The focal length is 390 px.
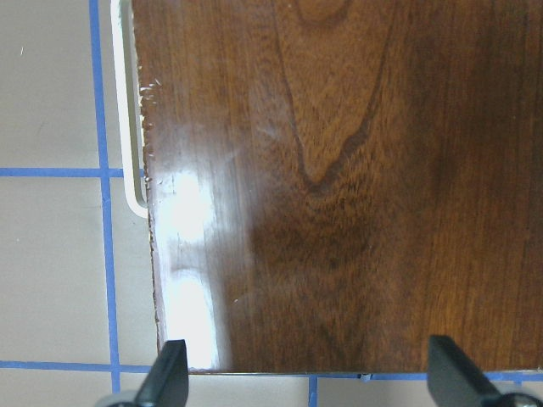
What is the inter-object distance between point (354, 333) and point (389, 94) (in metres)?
0.142

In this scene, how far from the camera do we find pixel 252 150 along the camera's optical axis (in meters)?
0.226

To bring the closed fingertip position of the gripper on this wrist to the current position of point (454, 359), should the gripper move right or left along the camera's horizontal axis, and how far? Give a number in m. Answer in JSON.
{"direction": "right", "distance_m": 0.045}

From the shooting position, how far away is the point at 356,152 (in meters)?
0.224

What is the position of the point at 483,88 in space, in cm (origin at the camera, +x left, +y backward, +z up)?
(-11.5, -21.6, 6.4)

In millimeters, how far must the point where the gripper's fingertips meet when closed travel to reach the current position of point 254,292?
82

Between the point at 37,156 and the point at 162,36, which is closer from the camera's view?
the point at 162,36

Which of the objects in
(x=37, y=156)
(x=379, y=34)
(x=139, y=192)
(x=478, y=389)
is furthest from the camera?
(x=37, y=156)

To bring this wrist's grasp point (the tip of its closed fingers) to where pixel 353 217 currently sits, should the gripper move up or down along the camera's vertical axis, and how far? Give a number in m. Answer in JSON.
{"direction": "up", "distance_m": 0.050}

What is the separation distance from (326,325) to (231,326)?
0.058 meters

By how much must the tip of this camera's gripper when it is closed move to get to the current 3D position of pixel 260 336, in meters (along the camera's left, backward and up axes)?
(0.020, -0.082, -0.023)

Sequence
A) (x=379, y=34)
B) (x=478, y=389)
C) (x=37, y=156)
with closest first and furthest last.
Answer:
1. (x=478, y=389)
2. (x=379, y=34)
3. (x=37, y=156)

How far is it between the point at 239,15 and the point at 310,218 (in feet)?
0.393

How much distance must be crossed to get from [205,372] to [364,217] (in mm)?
138

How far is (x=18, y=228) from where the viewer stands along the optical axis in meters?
0.459

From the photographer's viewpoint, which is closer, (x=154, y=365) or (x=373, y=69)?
(x=154, y=365)

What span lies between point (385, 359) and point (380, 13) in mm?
201

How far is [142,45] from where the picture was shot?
0.219 metres

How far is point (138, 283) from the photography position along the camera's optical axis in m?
0.462

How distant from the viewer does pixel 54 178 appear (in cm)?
44.9

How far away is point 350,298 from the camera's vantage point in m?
0.237

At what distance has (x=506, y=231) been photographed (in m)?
0.227

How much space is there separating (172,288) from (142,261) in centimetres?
23.7

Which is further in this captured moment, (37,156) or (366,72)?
(37,156)

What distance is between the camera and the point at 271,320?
0.240 meters

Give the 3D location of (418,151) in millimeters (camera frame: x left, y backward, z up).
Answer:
(-82, -223, 30)

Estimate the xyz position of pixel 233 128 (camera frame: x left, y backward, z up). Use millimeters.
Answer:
(23, -224, 44)
